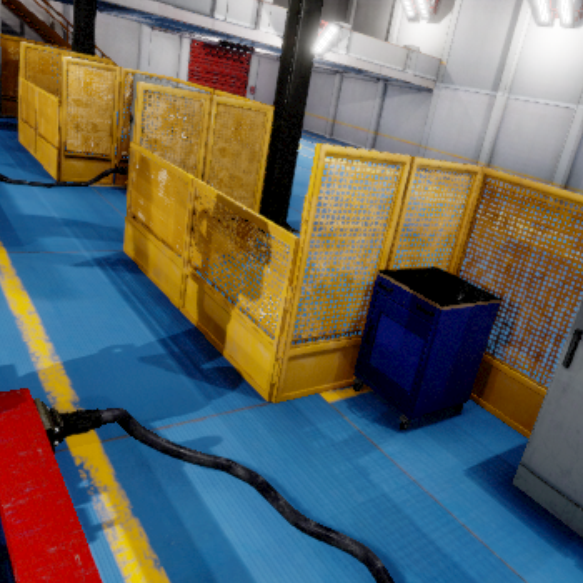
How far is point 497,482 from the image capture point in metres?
4.12

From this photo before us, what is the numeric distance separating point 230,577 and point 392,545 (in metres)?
1.04

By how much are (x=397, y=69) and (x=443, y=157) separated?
4.67m

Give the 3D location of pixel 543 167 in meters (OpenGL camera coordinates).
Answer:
(10.55, 5.17, -21.01)

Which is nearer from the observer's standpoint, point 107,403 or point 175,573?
point 175,573

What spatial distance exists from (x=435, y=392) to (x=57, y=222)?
6406mm

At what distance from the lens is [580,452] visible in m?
3.60

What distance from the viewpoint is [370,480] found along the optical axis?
13.0 ft

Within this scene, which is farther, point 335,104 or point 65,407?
point 335,104

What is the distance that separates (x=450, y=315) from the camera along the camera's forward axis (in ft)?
13.9

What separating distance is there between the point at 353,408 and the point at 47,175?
8801mm

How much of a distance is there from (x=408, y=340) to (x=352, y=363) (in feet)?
2.68

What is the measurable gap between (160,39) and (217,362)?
95.0ft

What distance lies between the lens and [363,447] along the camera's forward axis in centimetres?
432

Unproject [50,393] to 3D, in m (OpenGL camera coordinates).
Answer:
(-1.84, -0.80, -4.43)

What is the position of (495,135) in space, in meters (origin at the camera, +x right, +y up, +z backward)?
(9.15, 6.93, -22.72)

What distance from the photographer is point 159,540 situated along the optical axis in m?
3.24

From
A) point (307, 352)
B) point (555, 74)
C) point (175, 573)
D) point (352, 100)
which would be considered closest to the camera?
point (175, 573)

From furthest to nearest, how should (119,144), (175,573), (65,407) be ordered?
(119,144), (65,407), (175,573)

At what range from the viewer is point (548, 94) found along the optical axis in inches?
812

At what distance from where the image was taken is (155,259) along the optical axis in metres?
6.81

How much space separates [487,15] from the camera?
74.8ft

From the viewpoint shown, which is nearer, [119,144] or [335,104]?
[119,144]
